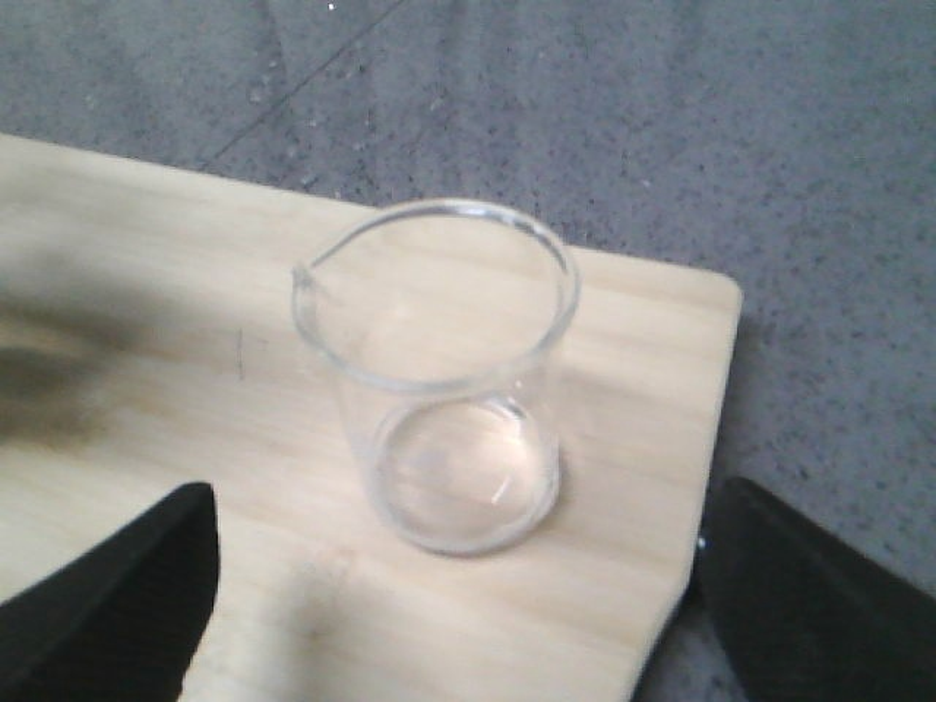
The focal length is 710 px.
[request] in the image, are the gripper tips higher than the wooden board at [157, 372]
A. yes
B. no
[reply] B
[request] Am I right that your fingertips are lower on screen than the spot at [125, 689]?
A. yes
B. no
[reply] B
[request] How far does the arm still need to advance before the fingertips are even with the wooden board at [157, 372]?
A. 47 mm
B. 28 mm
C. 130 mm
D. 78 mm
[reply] D
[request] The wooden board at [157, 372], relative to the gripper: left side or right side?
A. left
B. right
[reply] A
